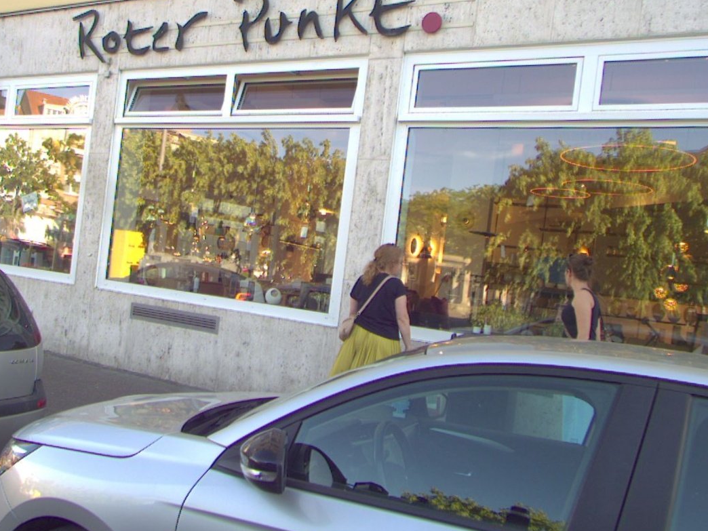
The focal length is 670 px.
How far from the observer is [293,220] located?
40.5ft

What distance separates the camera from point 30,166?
35.9ft

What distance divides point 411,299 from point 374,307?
503 mm

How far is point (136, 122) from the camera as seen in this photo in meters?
7.76

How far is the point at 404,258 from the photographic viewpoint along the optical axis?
6075 millimetres

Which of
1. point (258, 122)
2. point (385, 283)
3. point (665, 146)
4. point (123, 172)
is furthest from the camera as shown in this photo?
point (123, 172)

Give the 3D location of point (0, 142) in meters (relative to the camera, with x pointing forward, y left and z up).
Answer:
(10.40, 5.84, 1.98)

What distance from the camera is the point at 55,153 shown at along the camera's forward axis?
14.5 metres

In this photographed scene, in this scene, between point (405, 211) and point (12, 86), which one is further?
point (12, 86)

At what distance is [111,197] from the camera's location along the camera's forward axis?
7906 mm

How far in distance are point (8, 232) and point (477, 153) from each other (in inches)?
299

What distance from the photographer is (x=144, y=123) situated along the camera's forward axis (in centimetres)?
772

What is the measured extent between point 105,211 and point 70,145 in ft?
27.4

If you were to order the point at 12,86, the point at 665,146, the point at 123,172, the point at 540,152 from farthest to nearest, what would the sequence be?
the point at 540,152
the point at 12,86
the point at 123,172
the point at 665,146

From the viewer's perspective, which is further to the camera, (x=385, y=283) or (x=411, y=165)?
(x=411, y=165)

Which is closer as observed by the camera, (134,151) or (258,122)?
(258,122)

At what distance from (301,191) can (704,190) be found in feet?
23.2

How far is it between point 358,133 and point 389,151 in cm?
39

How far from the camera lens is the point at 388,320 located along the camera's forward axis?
5703 mm

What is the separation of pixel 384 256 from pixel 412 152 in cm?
156

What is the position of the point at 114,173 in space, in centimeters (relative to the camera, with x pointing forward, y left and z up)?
(790, 294, 109)

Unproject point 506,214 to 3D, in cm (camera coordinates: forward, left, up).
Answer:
(2003, -425, 139)

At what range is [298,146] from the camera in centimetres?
1224
